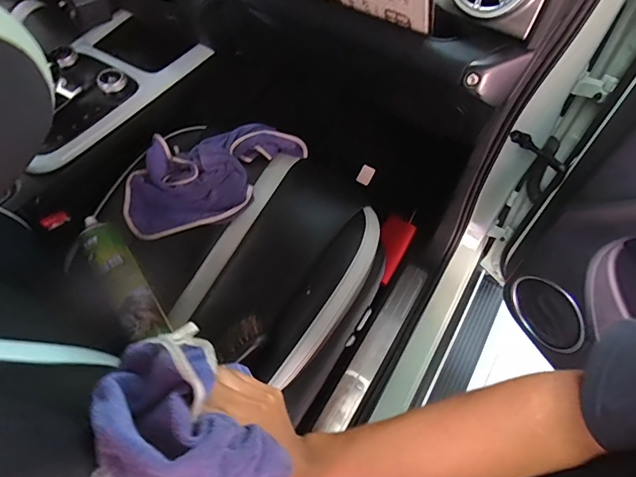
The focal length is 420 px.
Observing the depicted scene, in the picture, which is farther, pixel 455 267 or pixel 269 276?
pixel 455 267

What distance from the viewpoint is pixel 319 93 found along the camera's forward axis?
3.373 ft

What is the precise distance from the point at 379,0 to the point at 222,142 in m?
0.377

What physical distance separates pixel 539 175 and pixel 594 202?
0.184 meters

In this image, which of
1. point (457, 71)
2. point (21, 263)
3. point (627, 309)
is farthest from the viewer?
point (627, 309)

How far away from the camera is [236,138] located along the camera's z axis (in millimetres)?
784

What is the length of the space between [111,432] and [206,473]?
0.062 metres

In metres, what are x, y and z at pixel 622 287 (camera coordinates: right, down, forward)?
(0.509, 0.083, 0.693)

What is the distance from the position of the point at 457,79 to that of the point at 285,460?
0.500 meters

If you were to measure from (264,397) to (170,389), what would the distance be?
0.095 meters

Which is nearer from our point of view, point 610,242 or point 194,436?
point 194,436

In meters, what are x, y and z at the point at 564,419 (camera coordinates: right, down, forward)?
(0.186, 0.136, 0.313)

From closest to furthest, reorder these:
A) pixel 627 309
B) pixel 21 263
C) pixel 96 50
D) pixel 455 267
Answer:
pixel 21 263 < pixel 627 309 < pixel 96 50 < pixel 455 267

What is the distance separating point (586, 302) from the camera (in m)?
0.744

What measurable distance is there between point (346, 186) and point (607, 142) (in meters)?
0.722

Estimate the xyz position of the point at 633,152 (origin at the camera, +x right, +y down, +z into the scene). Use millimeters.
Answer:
(439, -119, 577)

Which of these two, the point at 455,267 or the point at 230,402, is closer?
the point at 230,402

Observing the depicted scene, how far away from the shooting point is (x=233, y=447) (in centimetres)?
27.0

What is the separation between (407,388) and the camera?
0.981 m

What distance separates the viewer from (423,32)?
0.550 meters

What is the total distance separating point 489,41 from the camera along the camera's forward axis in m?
0.556

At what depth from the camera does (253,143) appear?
0.783 m

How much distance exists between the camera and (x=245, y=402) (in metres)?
0.337
